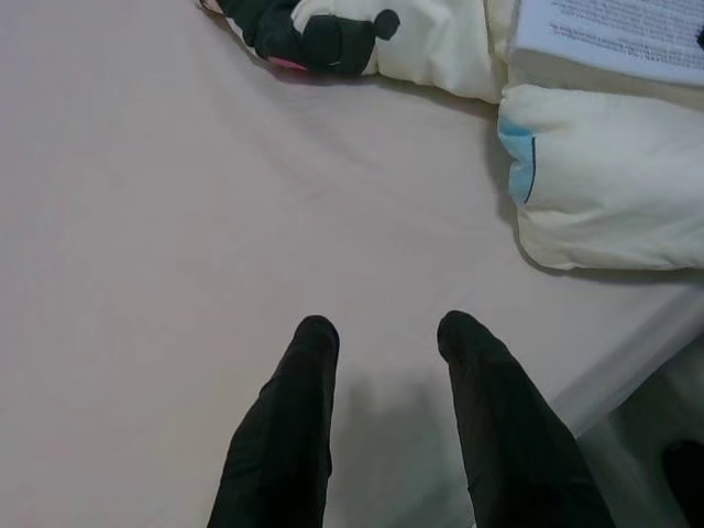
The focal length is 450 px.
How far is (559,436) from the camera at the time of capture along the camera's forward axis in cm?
6.8

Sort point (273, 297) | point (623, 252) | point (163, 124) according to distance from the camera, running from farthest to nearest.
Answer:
point (163, 124) → point (273, 297) → point (623, 252)

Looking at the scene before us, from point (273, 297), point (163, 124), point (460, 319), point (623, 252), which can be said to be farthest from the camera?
point (163, 124)

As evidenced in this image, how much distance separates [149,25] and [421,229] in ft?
1.182

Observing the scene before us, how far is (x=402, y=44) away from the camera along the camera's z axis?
11.58 inches

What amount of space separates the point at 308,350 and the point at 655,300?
0.733 feet

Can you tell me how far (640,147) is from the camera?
201mm

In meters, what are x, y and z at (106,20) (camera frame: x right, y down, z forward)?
(-0.256, -0.252, 0.461)

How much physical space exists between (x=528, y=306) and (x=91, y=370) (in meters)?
0.269

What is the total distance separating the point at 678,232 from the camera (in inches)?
7.83

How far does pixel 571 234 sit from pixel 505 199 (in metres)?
0.060

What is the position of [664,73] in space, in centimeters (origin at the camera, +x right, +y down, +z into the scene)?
(14.5, -8.9, 20.8)

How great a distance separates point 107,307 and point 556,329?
0.281 metres

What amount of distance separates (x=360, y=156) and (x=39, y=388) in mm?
258

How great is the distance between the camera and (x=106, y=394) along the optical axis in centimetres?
27.5

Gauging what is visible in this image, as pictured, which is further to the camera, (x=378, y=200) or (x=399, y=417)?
(x=378, y=200)

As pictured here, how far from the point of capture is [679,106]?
0.667 ft

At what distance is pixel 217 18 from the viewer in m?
0.415

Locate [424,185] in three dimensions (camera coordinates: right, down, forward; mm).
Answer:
(45, -51, 292)

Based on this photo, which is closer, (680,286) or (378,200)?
(680,286)

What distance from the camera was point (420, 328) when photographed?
0.253 meters

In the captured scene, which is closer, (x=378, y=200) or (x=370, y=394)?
(x=370, y=394)

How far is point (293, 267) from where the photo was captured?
286 millimetres
